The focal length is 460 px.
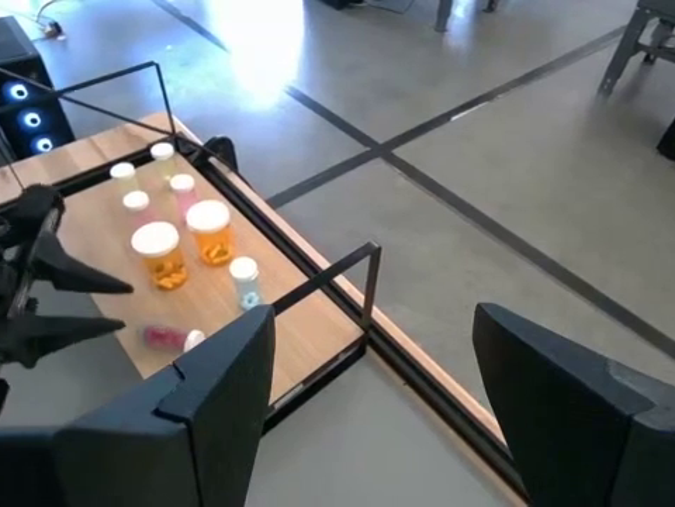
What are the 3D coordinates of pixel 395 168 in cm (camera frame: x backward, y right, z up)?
(-208.0, 26.5, 38.5)

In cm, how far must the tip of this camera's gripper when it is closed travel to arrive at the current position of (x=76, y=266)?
34.3

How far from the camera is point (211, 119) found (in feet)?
7.600

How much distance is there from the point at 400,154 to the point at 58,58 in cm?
213.8

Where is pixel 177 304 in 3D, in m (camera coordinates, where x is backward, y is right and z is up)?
(-0.490, -0.169, -0.055)

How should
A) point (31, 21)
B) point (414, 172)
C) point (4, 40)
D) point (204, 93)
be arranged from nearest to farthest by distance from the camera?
point (4, 40), point (414, 172), point (204, 93), point (31, 21)

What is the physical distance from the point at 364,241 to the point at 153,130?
1.094 metres

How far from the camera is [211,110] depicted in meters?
2.368

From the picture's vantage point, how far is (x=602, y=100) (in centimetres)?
252.9

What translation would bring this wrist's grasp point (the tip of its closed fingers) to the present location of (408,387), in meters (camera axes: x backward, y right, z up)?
(-0.366, 0.062, -0.121)

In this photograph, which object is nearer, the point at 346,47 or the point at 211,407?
the point at 211,407

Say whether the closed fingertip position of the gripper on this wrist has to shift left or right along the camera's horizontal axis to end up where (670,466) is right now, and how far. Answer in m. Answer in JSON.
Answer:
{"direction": "right", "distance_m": 0.029}

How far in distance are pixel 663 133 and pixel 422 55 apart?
4.618 feet

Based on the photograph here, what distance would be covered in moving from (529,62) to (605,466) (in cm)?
322.4

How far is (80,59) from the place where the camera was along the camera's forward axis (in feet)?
8.888

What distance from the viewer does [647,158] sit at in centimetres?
216.8

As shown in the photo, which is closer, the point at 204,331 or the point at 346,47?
the point at 204,331

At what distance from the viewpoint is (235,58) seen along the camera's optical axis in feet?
9.077

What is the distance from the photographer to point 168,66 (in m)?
2.671

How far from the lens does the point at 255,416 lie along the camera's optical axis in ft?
0.277

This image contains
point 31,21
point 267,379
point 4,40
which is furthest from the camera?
point 31,21

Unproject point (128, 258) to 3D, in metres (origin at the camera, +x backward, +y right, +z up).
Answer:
(-0.532, -0.241, -0.006)

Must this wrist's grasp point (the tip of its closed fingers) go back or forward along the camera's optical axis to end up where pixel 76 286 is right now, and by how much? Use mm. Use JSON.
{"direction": "forward", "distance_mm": 272}

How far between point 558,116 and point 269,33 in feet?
6.182

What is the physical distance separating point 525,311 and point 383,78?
1680mm

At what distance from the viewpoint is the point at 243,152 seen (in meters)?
2.131
